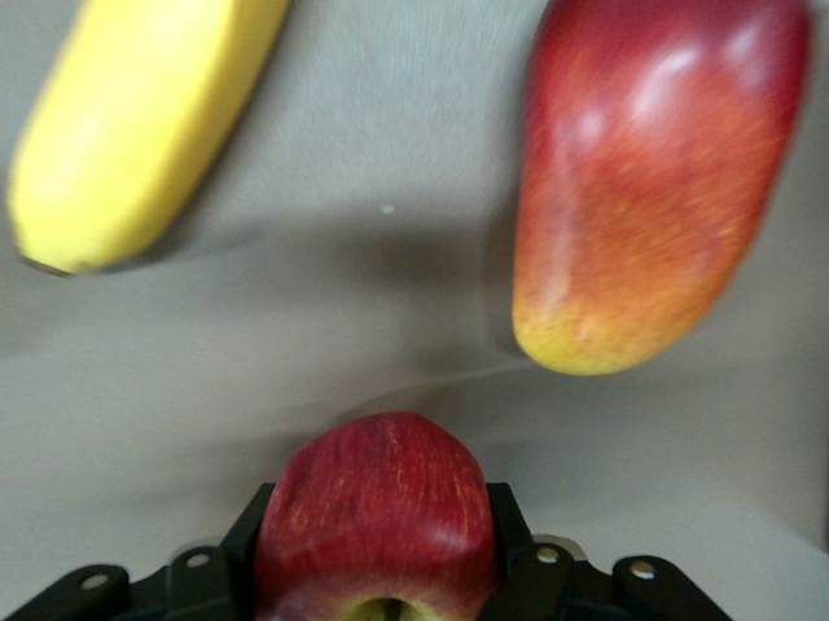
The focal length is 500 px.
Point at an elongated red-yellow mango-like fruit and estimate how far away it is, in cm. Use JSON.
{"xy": [654, 181], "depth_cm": 10.9}
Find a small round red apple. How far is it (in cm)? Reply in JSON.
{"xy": [380, 516], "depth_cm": 11.4}
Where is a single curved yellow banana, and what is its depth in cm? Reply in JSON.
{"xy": [135, 123], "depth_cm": 11.8}
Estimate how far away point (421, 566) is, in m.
0.110
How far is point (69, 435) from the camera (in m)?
0.182
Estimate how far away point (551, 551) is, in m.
0.112
